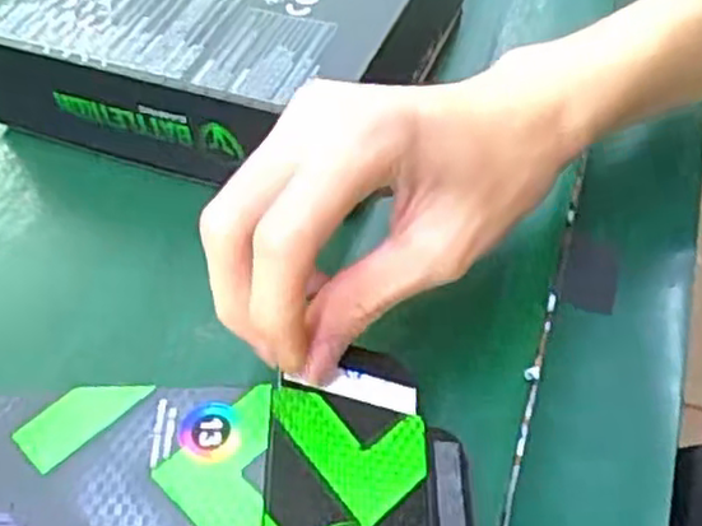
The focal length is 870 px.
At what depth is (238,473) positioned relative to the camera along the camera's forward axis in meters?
0.245

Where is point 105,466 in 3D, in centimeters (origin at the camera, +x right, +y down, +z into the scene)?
(-7.0, 5.8, 24.8)

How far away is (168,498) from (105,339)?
133 millimetres

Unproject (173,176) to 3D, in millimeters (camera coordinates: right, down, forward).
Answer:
(-78, -38, 383)

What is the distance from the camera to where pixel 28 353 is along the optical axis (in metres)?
0.365

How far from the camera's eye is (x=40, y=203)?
1.269 ft

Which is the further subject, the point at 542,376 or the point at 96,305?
the point at 96,305

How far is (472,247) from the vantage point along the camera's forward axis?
27.2cm

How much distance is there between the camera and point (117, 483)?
0.245 metres

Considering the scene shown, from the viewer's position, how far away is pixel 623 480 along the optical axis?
294 millimetres

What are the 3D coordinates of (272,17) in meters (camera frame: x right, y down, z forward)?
(-0.033, -0.103, 0.361)

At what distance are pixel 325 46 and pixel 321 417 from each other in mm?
157

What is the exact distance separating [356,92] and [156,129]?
5.08 inches

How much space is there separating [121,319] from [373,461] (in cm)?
14.4

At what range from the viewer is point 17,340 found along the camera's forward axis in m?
0.367

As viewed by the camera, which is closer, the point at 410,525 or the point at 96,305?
the point at 410,525

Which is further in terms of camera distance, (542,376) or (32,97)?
(32,97)

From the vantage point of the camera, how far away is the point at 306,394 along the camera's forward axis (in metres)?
0.269

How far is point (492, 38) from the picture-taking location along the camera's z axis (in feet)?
1.414

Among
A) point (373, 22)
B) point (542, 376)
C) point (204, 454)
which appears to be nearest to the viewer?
point (204, 454)

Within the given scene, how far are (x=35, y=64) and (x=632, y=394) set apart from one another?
27.3 centimetres

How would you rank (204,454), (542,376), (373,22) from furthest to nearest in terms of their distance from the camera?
(373,22), (542,376), (204,454)

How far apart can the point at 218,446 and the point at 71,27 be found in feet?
0.675
